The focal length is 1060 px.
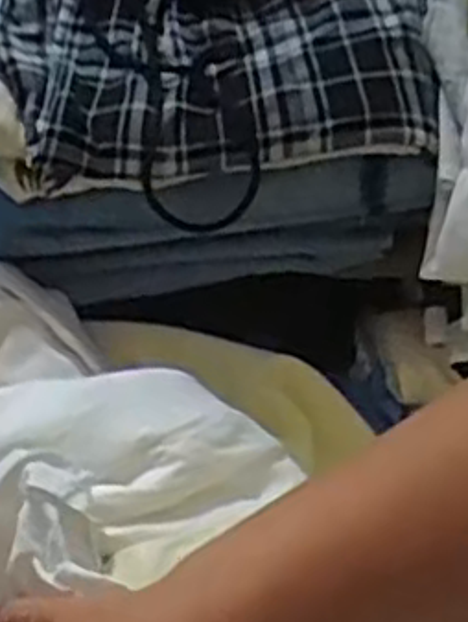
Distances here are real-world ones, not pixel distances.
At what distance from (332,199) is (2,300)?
0.183 metres

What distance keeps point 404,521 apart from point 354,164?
0.872 feet

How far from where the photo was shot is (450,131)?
1.829 ft

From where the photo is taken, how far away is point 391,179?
56.7 cm

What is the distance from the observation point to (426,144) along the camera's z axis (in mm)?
556

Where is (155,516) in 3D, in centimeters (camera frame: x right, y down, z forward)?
(-3.6, 9.4, 48.2)

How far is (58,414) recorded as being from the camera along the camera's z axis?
510 mm

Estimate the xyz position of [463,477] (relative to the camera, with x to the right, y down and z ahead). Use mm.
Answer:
(71, 52, 329)

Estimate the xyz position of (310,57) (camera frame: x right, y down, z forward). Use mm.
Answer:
(39, -130, 558)

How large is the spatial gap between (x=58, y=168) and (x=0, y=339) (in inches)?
3.62

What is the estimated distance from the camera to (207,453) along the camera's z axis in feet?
1.638

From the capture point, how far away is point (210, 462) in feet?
1.635

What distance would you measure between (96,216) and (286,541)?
27.6 centimetres

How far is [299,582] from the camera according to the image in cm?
33.7

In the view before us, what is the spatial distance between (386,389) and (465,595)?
0.301 meters

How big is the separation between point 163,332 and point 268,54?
159 millimetres

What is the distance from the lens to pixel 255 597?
34.0 centimetres

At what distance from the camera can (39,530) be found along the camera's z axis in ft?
1.458
